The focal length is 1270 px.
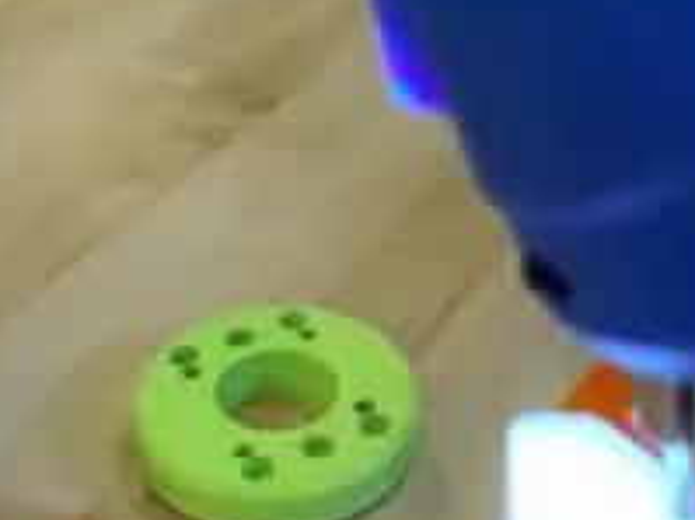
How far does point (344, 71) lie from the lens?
61.3cm

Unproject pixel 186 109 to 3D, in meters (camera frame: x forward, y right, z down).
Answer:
(0.580, -0.071, -0.068)

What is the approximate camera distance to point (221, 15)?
0.66 m

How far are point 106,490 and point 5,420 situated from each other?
0.05m

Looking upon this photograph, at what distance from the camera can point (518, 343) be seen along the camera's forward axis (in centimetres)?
44.7

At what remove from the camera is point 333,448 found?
1.245 feet

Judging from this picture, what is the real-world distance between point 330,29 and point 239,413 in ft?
0.96

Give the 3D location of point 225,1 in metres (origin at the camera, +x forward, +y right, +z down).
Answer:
(0.673, -0.063, -0.135)

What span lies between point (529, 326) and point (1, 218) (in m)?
0.21

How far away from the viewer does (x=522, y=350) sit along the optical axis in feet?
1.45

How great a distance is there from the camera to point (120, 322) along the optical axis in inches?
17.97

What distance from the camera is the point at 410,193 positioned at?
0.52 m

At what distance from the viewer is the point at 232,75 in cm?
60.9

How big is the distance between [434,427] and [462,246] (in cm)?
10.3

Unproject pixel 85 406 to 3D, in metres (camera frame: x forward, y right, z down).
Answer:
(0.421, -0.084, 0.048)

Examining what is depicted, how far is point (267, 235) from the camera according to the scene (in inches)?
19.72
